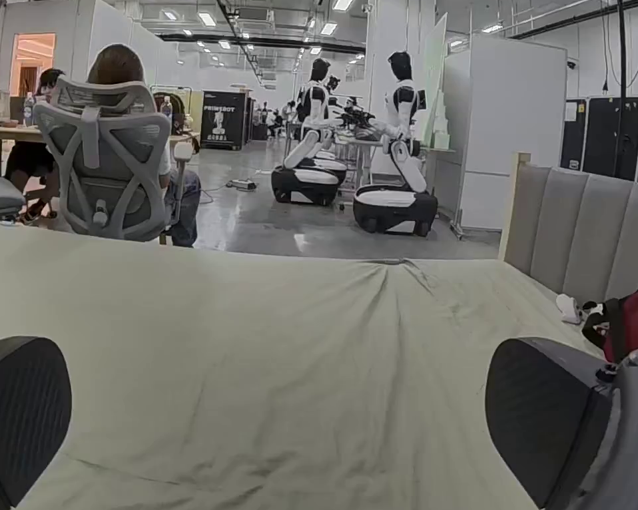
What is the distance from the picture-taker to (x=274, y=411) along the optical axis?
1.814 feet

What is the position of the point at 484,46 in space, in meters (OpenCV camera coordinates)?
(1.472, -1.677, 2.697)

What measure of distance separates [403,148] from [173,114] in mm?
1915

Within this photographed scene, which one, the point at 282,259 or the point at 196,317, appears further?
the point at 282,259

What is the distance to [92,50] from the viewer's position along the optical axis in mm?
5143

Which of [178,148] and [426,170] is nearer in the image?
[178,148]

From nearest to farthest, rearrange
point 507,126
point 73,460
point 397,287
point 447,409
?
point 73,460 < point 447,409 < point 397,287 < point 507,126

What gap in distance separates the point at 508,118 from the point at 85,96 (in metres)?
3.159

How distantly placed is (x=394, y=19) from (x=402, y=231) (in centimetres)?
399.2

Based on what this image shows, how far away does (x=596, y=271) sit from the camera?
2.715 feet

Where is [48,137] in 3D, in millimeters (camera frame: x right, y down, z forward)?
(-976, -372, 1086)

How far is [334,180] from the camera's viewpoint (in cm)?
388.4

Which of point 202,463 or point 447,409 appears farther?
point 447,409

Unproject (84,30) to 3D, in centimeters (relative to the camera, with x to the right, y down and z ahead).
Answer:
(-416.2, -375.9, 494.6)

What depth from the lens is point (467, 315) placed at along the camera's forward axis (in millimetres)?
887

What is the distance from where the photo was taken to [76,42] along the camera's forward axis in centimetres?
500.2

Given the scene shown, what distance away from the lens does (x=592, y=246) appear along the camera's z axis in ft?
2.765

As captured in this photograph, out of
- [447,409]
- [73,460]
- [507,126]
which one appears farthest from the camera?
[507,126]

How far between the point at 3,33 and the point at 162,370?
8208 mm

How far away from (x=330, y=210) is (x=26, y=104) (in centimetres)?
283.6

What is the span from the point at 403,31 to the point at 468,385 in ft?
19.437

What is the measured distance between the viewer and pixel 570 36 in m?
5.793

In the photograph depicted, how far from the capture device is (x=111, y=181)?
1.257 m
